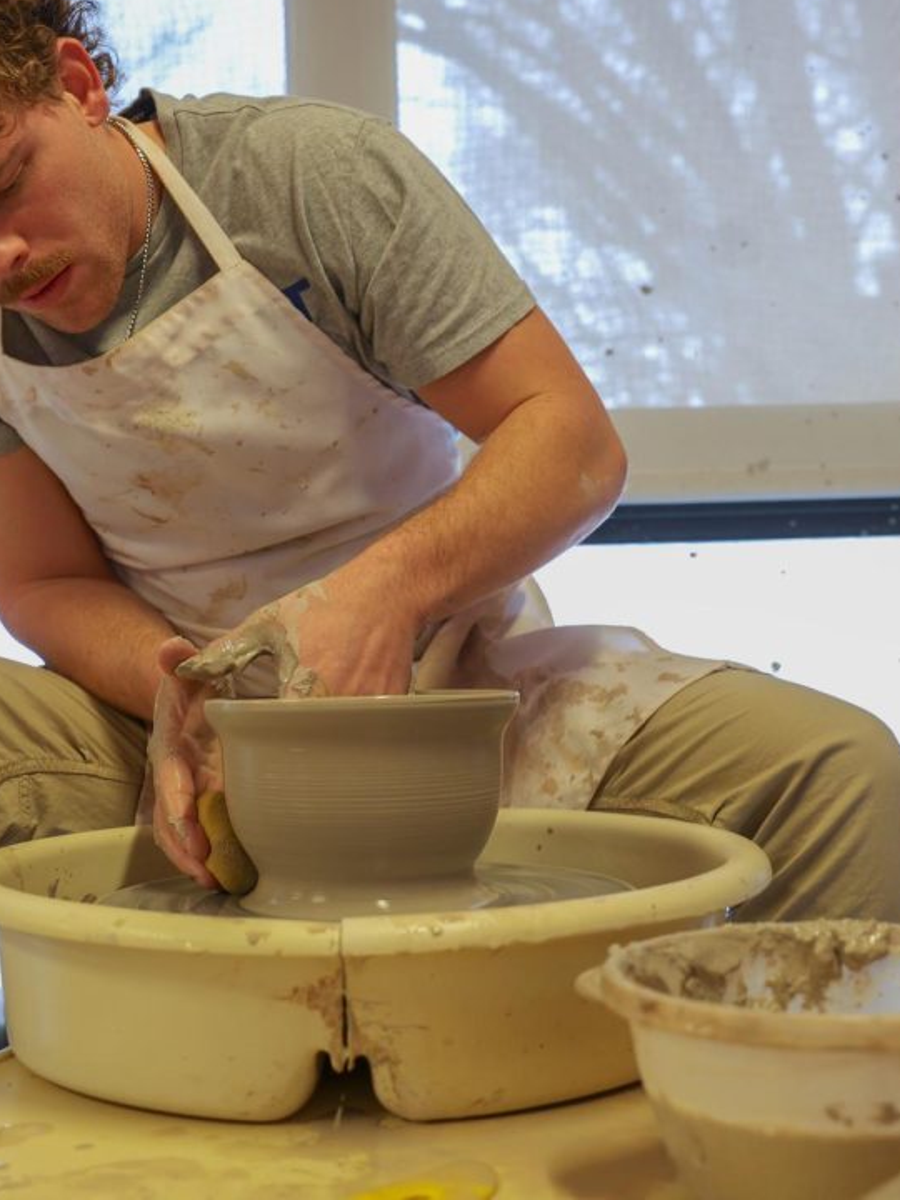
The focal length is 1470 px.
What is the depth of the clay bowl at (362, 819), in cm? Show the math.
Opposite edges: (206, 718), (514, 718)
Physical size ≈ 19.2 cm
Size in the image = 514 - 206 = 308 px
Distance = focal length × physical size / size in the image = 1470 × 19.2 / 308 = 91.6 cm
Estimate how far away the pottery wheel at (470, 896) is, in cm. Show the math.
Opposite edges: (97, 902), (626, 882)
Physical size ≈ 36.6 cm
Size in the image = √((626 - 97)² + (902 - 882)²) = 529 px
Distance = focal length × physical size / size in the image = 1470 × 36.6 / 529 = 101.7 cm
